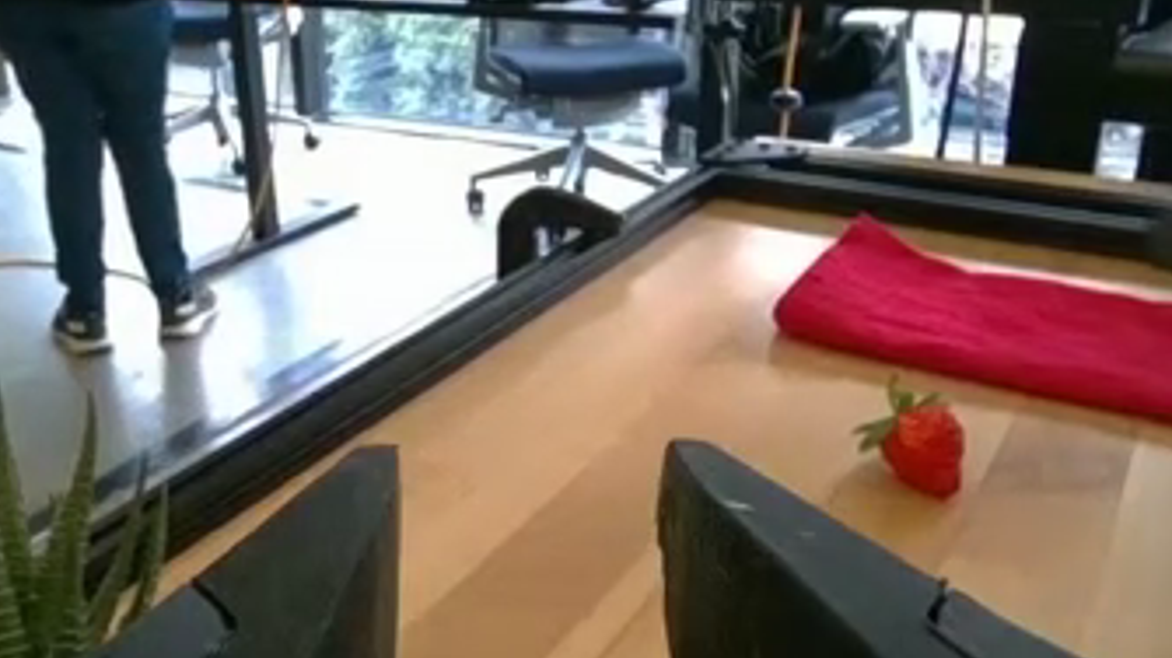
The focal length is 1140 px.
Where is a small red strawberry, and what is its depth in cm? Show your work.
Pixel: (918, 435)
Edge pixels: (896, 477), (947, 403)
Size in pixels = √((947 − 896)² + (477 − 403)²) = 90 px
Actual size ≈ 3.7 cm
Distance from the camera = focal length × actual size ÷ size in pixels = 1140 × 3.7 ÷ 90 = 46.9 cm
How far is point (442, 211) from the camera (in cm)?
343.6
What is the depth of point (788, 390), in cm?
54.5
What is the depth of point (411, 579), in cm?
42.3
